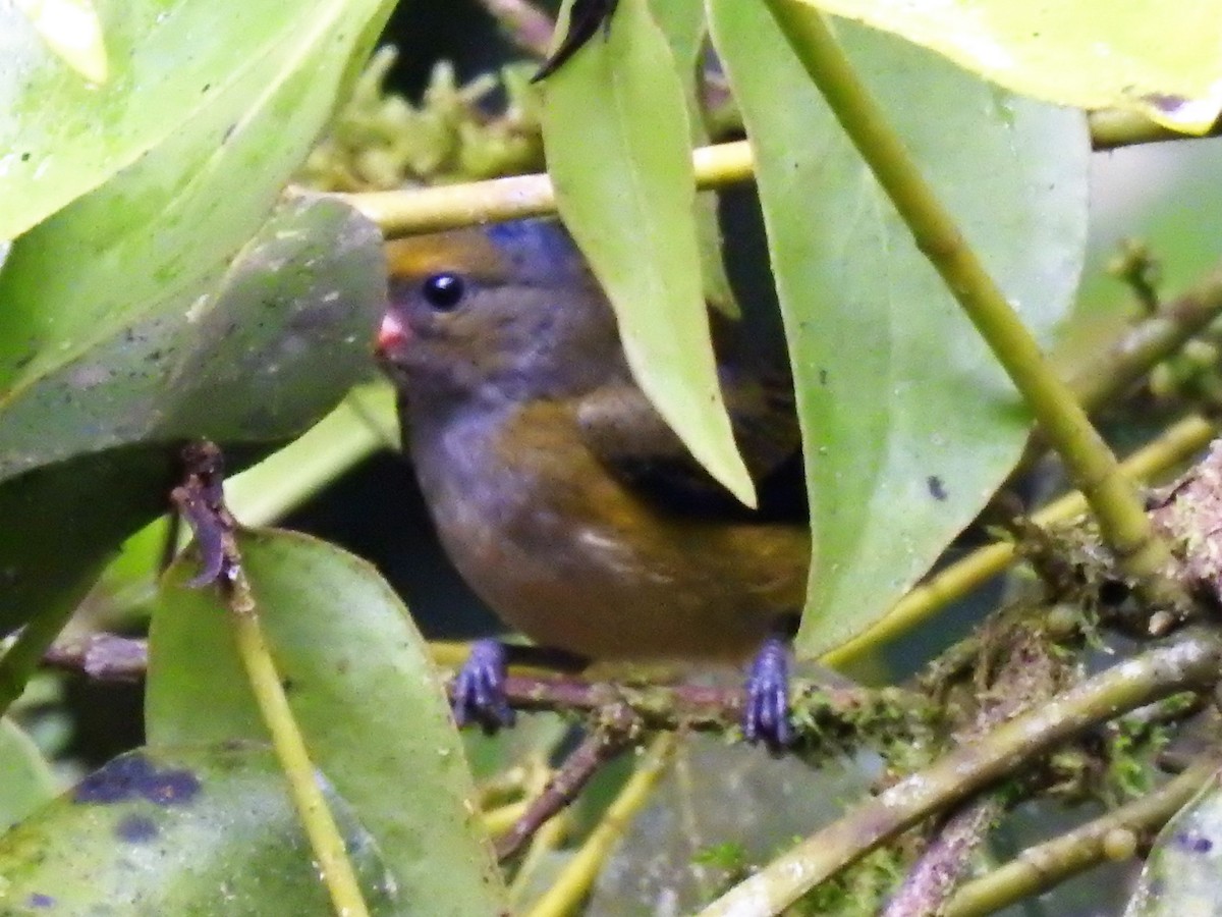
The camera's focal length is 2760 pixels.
What's the grasp width for the bird?
a. 4 cm b. 3 cm
a
